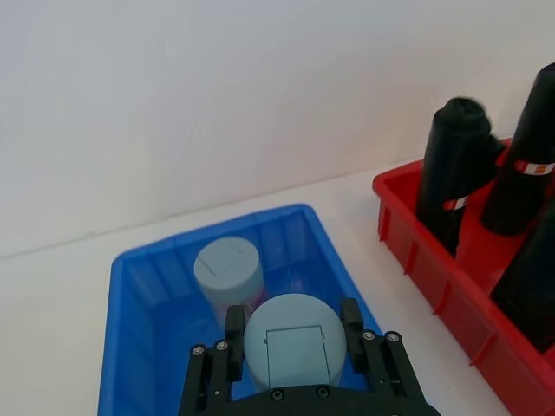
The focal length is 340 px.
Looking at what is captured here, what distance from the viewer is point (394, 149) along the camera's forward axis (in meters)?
0.454

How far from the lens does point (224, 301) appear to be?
24.1cm

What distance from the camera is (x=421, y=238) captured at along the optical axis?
0.896ft

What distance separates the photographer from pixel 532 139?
0.893 feet

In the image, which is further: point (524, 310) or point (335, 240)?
point (335, 240)

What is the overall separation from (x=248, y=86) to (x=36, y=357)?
0.320 meters

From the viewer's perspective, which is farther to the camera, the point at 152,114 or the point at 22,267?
the point at 22,267

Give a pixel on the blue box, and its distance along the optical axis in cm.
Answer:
(122, 261), 28.0 cm

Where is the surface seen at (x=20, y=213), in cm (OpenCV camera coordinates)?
(-27.6, 1.1, 36.1)

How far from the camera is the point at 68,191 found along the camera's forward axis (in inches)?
14.17

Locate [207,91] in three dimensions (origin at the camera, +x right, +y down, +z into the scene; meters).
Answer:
(-0.070, -0.110, 0.336)

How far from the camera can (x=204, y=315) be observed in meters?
0.313

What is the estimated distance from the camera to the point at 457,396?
0.250 metres

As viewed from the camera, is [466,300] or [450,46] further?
[450,46]

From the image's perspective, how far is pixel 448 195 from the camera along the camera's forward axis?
25.8 centimetres

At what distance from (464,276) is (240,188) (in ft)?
0.874

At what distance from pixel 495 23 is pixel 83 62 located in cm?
42.4

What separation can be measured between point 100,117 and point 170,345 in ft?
0.721
